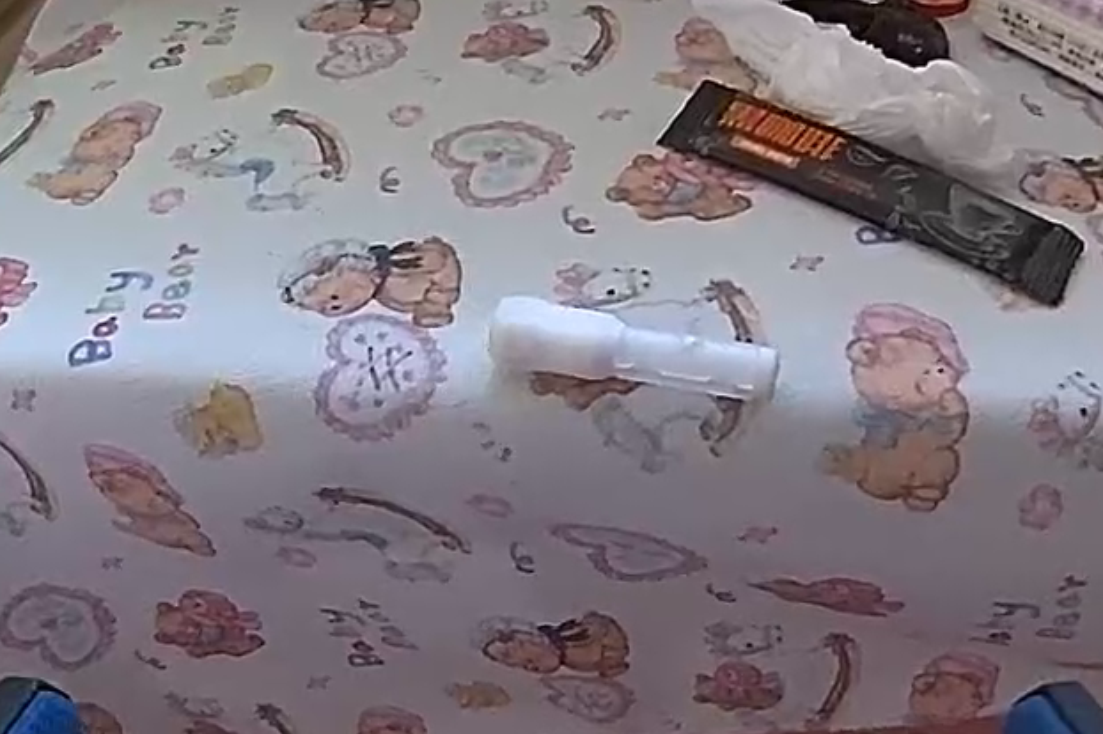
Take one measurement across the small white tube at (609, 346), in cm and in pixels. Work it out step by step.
Actual size ≈ 5.2 cm
Opposite edges: (490, 333), (777, 366)
Apparent size = √((777 − 490)² + (366 − 333)²) = 289 px
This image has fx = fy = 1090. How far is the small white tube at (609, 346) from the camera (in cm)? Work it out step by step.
Depth = focal length × actual size / apparent size = 1090 × 5.2 / 289 = 19.6 cm
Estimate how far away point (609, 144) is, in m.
0.256
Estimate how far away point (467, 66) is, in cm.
28.8
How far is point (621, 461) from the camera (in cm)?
19.9
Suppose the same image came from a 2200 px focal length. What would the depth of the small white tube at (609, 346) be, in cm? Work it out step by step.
Depth = focal length × actual size / apparent size = 2200 × 5.2 / 289 = 39.6 cm
